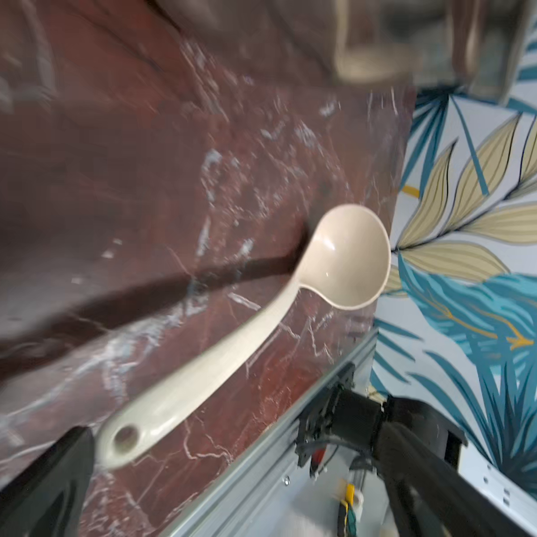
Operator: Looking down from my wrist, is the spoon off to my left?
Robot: no
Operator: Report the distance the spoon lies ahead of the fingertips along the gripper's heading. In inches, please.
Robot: around 7.8 in
